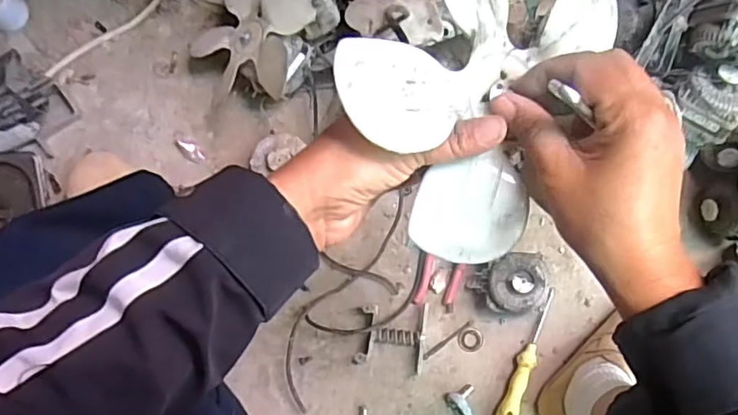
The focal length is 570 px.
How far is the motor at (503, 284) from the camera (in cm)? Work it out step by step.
Edge pixels: (466, 285), (549, 284)
Actual size ≈ 11.2 cm
Apparent size = √((549 - 466)² + (285 - 284)²) = 83 px
Distance = focal length × actual size / apparent size = 570 × 11.2 / 83 = 76.9 cm
